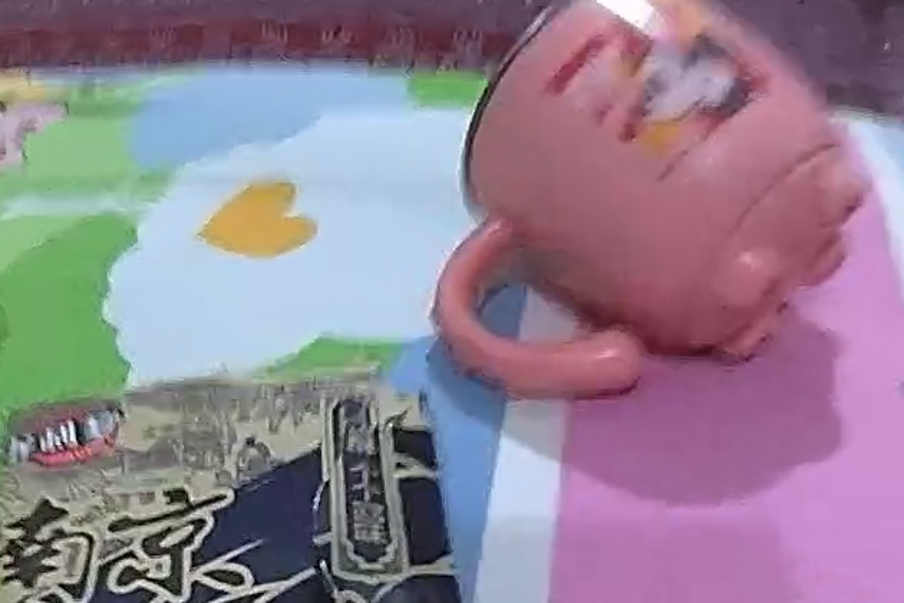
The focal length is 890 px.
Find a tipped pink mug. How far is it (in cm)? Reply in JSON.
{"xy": [659, 206], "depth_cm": 17.6}
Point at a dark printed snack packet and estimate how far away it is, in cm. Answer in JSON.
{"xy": [228, 593], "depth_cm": 14.2}
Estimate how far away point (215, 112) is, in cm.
28.4
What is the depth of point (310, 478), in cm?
16.0
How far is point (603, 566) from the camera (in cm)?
16.6
